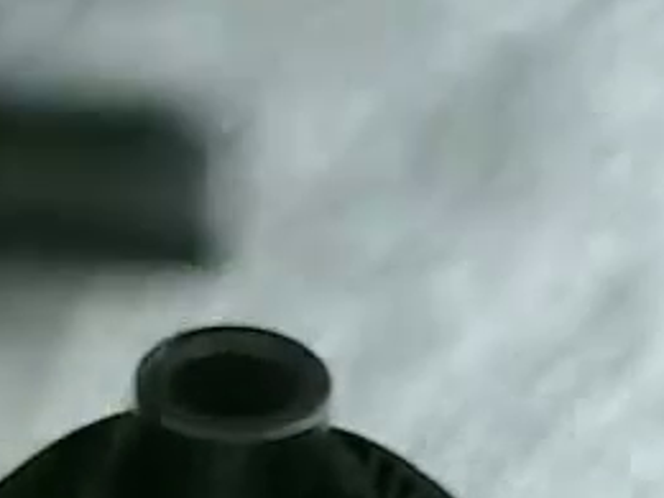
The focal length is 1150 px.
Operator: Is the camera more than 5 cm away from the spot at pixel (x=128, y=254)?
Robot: Yes.
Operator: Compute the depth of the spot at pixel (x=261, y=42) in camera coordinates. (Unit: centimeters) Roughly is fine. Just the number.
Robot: 12
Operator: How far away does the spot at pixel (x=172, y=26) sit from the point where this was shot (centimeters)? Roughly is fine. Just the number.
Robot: 12
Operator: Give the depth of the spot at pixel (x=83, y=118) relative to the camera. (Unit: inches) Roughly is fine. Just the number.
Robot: 5
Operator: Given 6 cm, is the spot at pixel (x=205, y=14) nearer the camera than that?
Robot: No.
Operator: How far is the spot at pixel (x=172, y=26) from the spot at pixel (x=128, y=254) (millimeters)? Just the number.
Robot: 30
